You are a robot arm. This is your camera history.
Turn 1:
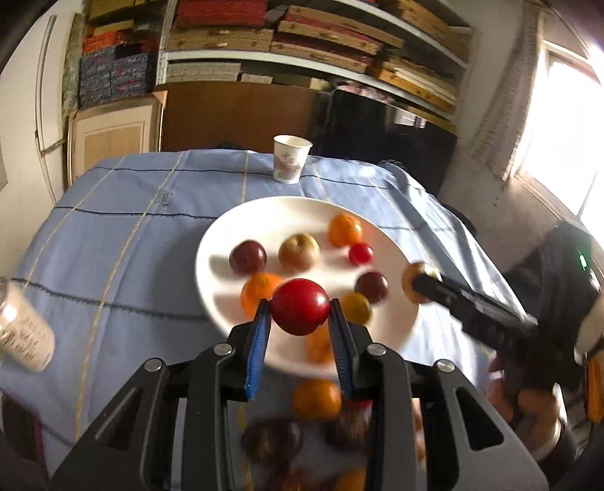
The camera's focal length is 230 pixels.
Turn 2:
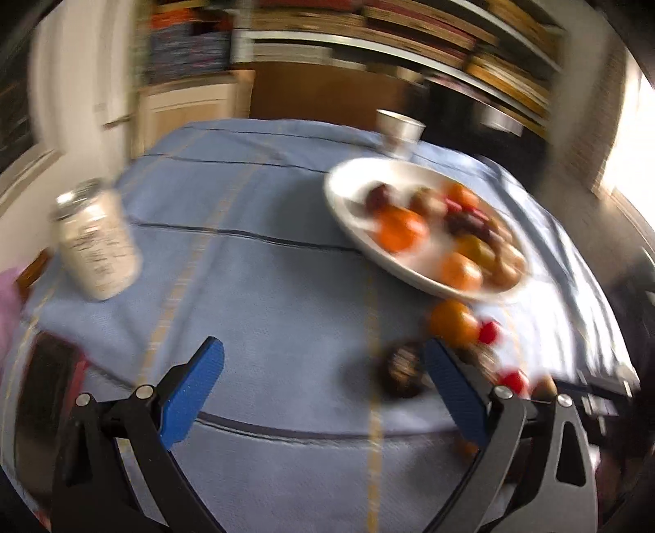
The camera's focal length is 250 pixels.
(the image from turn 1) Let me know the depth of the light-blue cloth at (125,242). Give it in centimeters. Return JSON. {"result_cm": 25.1}
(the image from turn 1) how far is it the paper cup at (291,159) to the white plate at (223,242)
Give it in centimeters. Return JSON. {"result_cm": 23.3}
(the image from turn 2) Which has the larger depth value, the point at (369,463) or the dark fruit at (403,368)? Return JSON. {"result": "dark fruit at (403,368)"}
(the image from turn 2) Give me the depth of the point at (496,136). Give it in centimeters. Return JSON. {"result_cm": 101.0}
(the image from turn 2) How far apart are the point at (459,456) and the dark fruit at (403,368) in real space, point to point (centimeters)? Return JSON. {"result_cm": 8.3}
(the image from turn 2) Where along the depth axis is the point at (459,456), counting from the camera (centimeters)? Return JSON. {"result_cm": 11.9}
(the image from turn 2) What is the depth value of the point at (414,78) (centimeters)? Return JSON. {"result_cm": 100.9}
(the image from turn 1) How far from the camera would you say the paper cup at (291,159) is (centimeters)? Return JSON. {"result_cm": 41.4}
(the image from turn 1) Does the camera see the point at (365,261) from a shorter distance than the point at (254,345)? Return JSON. {"result": false}
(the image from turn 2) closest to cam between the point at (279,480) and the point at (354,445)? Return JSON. {"result": "point at (279,480)"}
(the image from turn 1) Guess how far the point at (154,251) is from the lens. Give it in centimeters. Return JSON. {"result_cm": 25.5}
